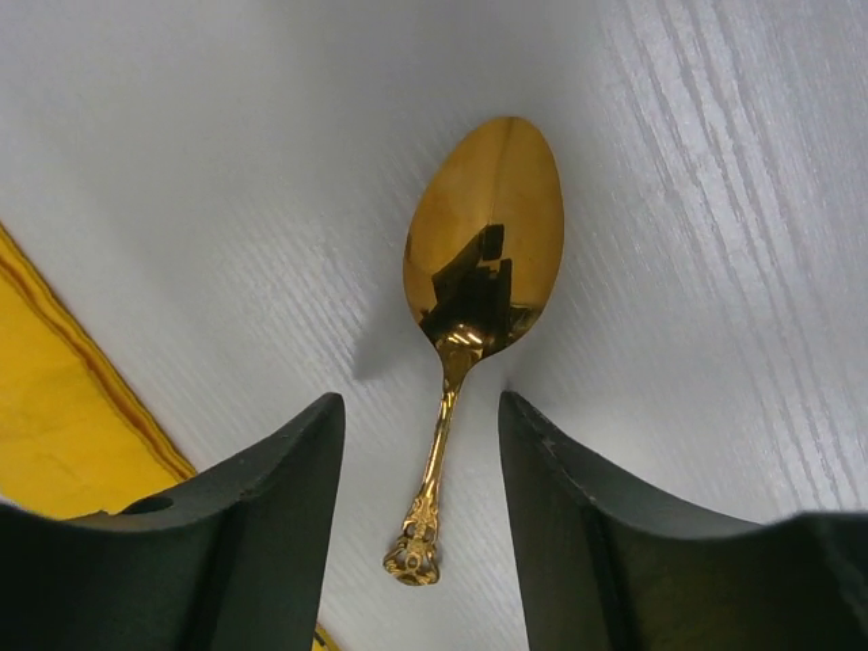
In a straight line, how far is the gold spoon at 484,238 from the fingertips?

5.3 cm

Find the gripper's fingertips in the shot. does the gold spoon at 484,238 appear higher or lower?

higher

